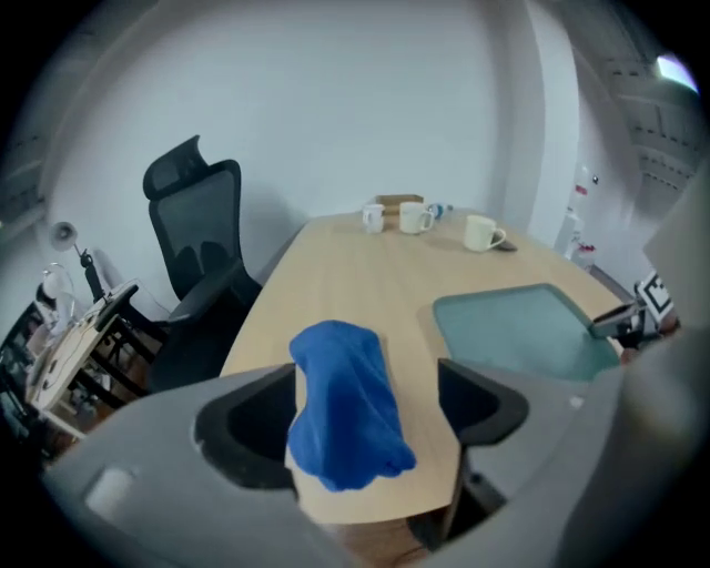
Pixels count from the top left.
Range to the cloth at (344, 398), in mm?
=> 113 mm
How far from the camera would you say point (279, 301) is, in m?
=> 0.314 m
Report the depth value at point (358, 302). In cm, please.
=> 29.9 cm
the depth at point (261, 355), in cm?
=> 21.4 cm
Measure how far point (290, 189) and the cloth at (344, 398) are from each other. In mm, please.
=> 952 mm
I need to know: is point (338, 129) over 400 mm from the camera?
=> yes
